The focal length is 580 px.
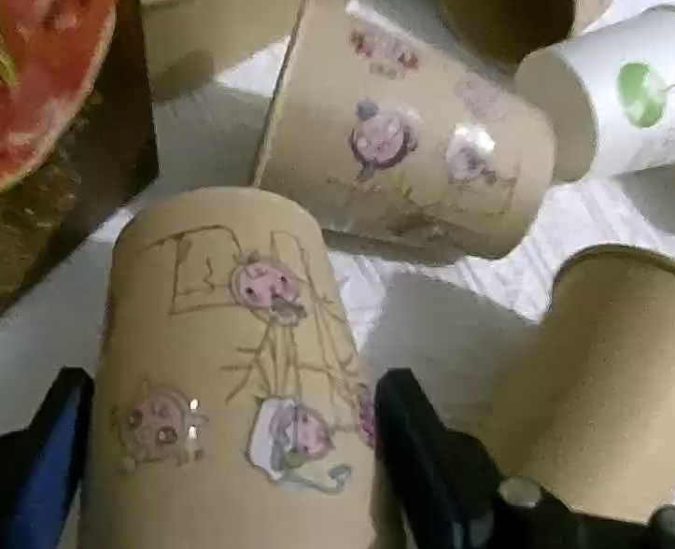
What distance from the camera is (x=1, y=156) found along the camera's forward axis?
0.118 meters

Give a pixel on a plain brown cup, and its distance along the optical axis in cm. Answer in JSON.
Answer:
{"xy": [612, 379], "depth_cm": 12.2}

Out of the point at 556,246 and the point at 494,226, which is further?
the point at 556,246

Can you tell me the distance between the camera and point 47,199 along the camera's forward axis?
0.143 meters

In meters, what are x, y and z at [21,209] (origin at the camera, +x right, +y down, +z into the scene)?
(-0.083, -0.017, 0.136)

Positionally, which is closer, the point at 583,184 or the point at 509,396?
the point at 509,396

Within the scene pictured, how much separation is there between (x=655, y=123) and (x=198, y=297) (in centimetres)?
17.9

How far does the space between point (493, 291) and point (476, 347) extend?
22 millimetres

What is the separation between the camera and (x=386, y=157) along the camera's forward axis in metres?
0.147

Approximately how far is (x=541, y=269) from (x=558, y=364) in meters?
0.077

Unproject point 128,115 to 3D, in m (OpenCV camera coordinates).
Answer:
(-0.060, -0.046, 0.154)

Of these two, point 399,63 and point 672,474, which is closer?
point 672,474

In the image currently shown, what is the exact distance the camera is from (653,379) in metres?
0.120

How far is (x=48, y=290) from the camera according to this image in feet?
0.540

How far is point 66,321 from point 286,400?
10.2cm

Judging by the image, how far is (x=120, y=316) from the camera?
0.106 m

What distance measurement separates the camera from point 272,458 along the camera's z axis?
0.085m

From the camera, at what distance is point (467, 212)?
158mm

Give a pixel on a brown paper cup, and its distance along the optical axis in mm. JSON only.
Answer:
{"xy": [229, 397], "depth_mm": 90}
